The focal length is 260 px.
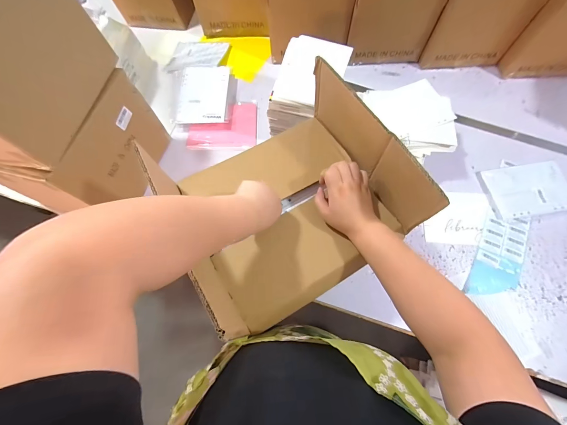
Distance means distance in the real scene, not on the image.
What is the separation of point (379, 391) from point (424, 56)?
1.009 m

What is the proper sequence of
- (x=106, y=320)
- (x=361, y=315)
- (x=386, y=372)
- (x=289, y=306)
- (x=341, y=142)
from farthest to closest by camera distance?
(x=361, y=315), (x=341, y=142), (x=289, y=306), (x=386, y=372), (x=106, y=320)

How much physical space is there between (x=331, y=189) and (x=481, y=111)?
80.1 cm

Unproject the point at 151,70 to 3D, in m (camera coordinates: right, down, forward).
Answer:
(-0.468, -0.504, 0.940)

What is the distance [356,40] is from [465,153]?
48.8 centimetres

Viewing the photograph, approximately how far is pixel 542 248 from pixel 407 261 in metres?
0.556

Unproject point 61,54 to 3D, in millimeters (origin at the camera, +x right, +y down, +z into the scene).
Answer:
(-400, -284, 477)

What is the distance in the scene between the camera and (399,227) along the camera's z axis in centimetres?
47.5

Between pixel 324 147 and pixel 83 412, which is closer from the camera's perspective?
pixel 83 412

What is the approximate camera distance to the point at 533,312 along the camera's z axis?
2.041 ft

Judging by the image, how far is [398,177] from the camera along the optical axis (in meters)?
0.415

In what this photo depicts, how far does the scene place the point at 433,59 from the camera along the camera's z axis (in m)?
0.873

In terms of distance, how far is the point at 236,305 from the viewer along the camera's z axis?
428mm

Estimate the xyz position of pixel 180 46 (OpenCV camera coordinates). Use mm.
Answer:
(-380, -614, 982)

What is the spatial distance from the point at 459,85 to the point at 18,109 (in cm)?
116.6

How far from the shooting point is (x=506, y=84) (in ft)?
2.911

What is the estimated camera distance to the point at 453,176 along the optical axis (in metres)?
0.760

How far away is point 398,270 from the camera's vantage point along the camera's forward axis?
0.393 m

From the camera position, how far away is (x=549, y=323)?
60.8cm

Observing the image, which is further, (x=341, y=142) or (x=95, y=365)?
(x=341, y=142)

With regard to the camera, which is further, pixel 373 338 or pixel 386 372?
pixel 373 338

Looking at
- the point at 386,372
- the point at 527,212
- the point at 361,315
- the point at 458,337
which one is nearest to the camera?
the point at 386,372

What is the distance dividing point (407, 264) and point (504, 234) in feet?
1.620
